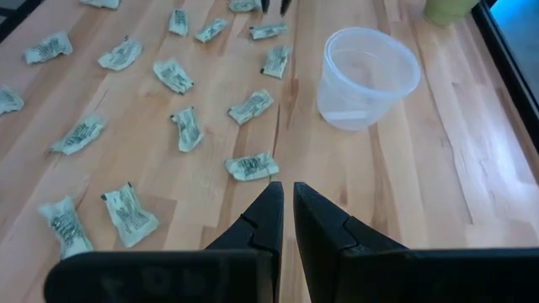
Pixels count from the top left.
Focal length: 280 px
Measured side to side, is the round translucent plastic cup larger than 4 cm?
yep
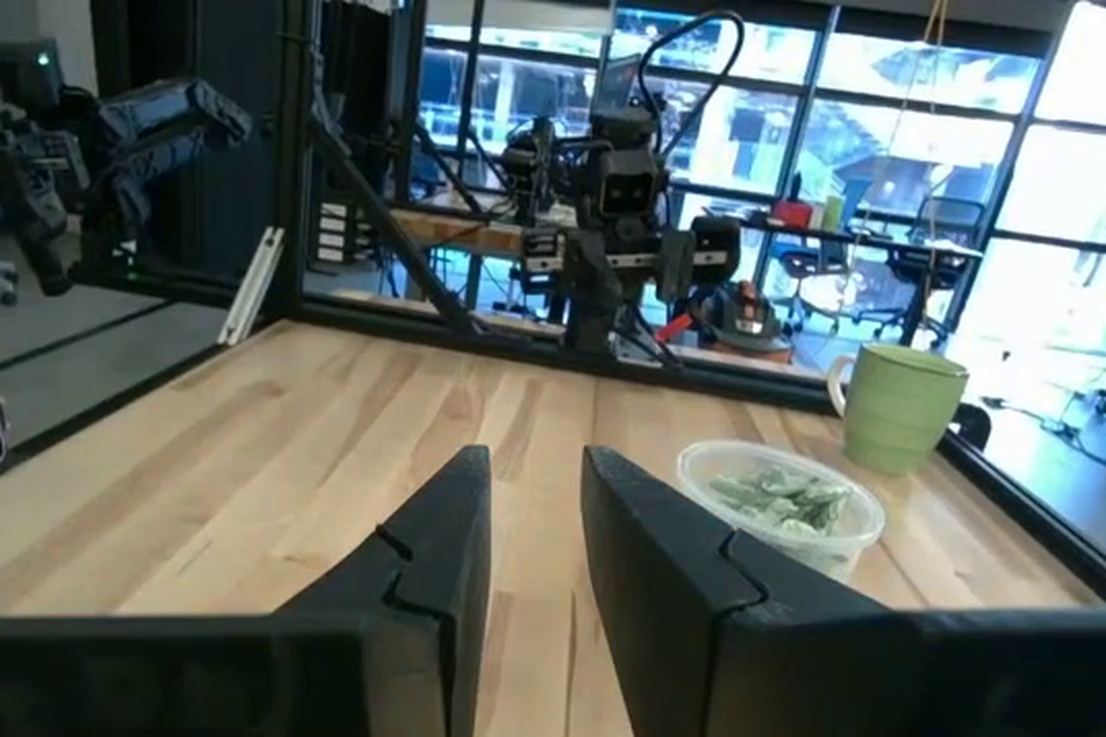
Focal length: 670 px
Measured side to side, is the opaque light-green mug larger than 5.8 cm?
yep
